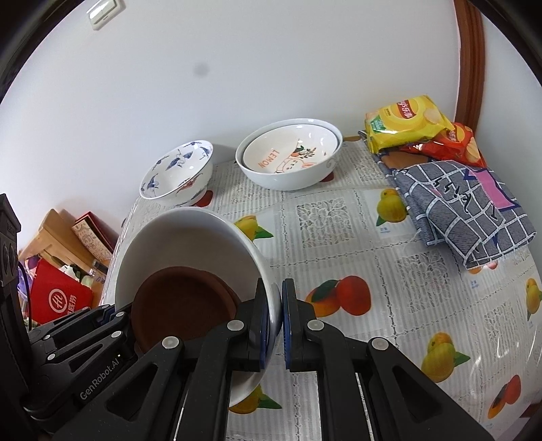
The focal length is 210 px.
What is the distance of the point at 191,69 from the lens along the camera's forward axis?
304 millimetres

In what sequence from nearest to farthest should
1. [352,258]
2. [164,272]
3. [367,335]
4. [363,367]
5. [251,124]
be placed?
[363,367], [164,272], [367,335], [352,258], [251,124]

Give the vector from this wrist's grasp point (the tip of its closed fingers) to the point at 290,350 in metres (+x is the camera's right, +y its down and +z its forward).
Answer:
(0.004, 0.007, -0.061)

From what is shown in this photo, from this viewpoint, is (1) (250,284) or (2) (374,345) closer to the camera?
(2) (374,345)

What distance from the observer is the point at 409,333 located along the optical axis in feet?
0.619

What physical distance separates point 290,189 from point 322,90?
0.807ft

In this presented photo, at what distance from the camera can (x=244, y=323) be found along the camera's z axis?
0.079m

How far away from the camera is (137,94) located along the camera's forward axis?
1.042 ft

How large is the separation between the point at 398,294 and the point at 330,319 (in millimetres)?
92

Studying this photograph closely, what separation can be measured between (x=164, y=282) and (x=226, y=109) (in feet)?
1.338

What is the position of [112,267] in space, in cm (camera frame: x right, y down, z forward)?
(-37.5, 8.4, 36.8)

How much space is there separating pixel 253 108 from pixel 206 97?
105 mm

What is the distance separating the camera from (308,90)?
36.7 cm

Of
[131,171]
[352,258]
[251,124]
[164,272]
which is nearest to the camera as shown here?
[164,272]

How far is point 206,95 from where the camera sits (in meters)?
0.358

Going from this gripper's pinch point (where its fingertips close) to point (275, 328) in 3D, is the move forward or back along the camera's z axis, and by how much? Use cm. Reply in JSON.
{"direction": "back", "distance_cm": 4.6}

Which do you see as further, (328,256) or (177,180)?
(177,180)

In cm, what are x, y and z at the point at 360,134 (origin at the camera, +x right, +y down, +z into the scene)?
(19.7, -22.3, 41.9)

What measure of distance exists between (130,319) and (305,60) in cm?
47.6

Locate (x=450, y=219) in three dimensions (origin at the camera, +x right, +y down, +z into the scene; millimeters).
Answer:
(218, -15, 193)

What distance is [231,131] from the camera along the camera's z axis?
432 millimetres

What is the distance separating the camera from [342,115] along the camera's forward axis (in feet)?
1.347

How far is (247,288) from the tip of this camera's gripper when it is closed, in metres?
0.019

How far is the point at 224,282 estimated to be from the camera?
0.114 m

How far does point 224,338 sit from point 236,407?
0.677 ft

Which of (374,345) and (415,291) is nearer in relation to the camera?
(374,345)

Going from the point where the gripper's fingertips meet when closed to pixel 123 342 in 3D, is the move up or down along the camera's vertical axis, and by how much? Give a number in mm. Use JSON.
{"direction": "down", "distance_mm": 22}
